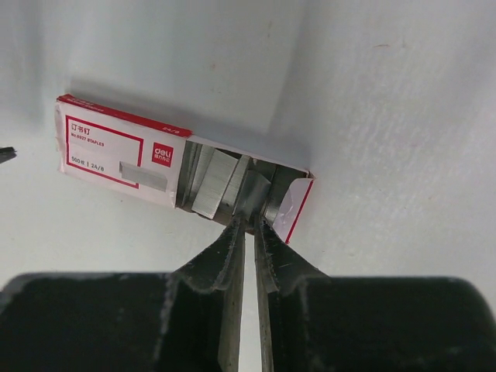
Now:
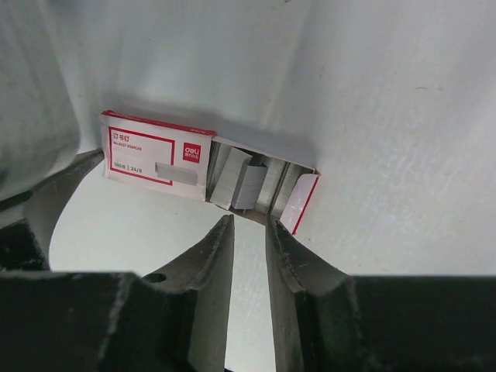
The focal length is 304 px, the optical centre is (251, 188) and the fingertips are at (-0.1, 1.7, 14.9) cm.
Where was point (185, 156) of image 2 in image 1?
[154, 158]
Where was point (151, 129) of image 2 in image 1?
[116, 124]
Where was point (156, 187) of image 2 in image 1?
[121, 188]
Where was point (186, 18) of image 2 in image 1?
out of view
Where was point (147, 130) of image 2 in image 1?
[112, 124]
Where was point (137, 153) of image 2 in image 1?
[99, 149]
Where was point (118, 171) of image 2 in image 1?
[76, 167]
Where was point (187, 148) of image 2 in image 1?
[157, 149]
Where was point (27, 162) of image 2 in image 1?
out of view
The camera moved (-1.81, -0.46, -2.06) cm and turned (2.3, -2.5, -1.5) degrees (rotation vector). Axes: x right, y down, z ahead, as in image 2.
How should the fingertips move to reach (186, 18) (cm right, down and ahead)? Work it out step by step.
In image 1: out of view, so can't triangulate
Depth by eye ≈ 15.2 cm
Right of the camera = (x − centre x) × depth ÷ focal length = (186 − 251) × 15.2 ÷ 304 = -3.2 cm
Down from the camera = (y − centre y) × depth ÷ focal length = (18 − 188) × 15.2 ÷ 304 = -8.5 cm
From the fingertips = (right, down, depth) − fingertips = (-3.2, -8.5, 15.2) − (-0.1, 1.7, 14.9) = (-3.1, -10.2, 0.3) cm
Between the fingers? no
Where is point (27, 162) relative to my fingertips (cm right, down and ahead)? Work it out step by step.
In image 1: out of view, so can't triangulate
Depth by eye ≈ 13.2 cm
Right of the camera ≈ -9.9 cm
Down from the camera ≈ -1.1 cm
From the fingertips = (right, down, depth) − fingertips = (-9.9, -1.1, 13.2) − (-0.1, 1.7, 14.9) = (-9.8, -2.8, -1.7) cm
Between the fingers? no
